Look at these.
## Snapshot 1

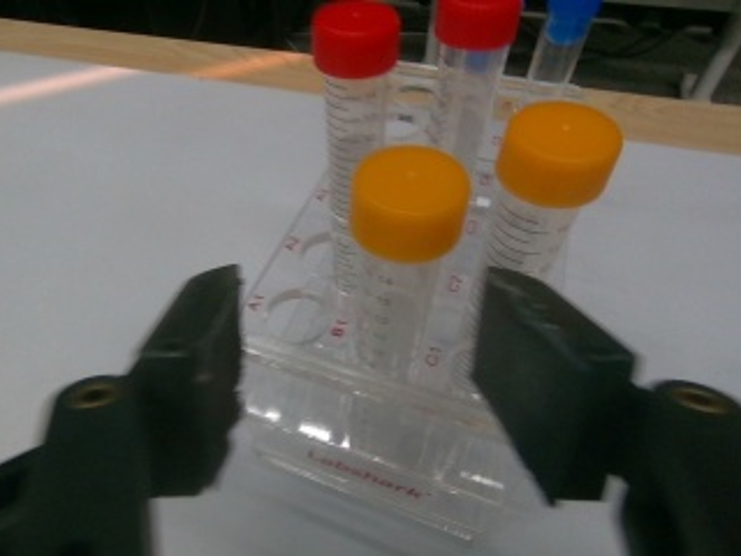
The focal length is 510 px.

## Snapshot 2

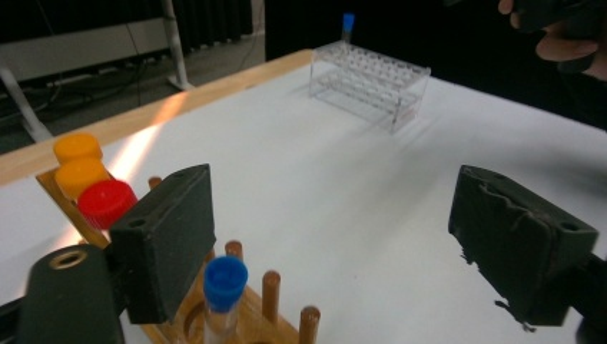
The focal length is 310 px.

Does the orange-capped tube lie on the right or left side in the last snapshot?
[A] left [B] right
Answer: A
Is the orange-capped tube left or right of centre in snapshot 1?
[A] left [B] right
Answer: B
